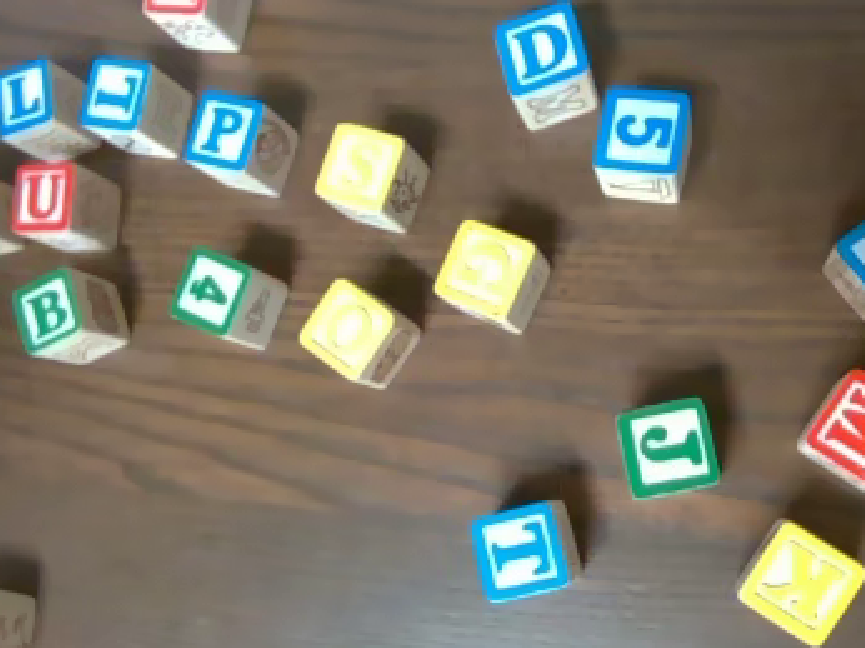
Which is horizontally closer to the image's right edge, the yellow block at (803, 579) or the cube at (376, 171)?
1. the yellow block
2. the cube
1

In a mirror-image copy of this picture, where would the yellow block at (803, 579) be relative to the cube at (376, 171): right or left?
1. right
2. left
2

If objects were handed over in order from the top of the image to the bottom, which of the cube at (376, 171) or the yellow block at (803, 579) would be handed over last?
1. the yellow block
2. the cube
1

